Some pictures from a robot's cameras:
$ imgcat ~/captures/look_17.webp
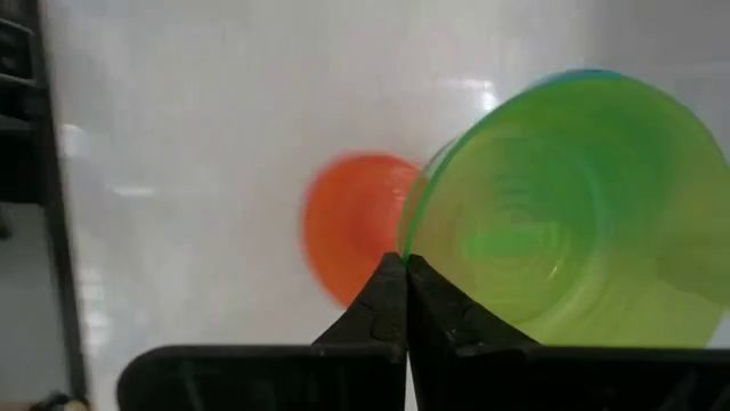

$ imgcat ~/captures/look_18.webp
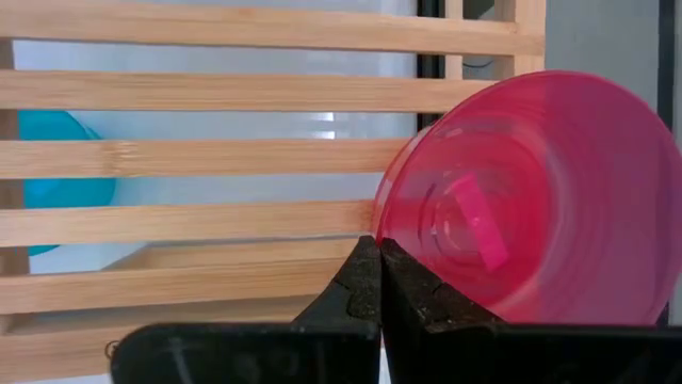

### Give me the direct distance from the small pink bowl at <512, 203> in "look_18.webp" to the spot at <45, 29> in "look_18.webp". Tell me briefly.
Estimated: 20cm.

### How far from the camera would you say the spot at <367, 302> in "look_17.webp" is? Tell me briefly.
Maybe 7cm.

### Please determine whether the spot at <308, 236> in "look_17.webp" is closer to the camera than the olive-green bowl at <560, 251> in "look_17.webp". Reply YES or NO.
NO

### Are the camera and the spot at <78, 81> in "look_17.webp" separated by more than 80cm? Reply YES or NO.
NO

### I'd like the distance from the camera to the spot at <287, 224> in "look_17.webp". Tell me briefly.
31cm or so.

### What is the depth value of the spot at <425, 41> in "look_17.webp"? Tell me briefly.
Roughly 29cm.

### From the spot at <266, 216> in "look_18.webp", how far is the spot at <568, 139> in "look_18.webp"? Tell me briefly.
roughly 13cm

